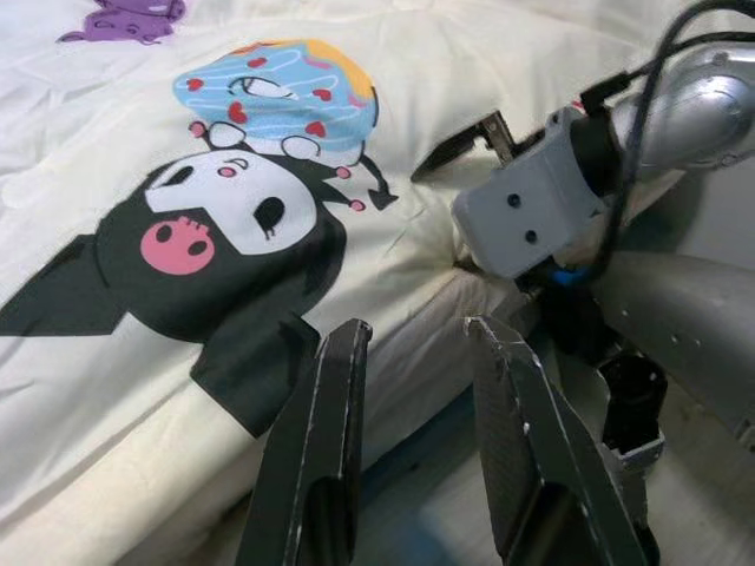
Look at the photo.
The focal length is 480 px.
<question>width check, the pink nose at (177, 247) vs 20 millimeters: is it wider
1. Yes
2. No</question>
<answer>1</answer>
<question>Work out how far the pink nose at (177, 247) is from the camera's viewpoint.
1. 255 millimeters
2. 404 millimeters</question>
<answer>1</answer>
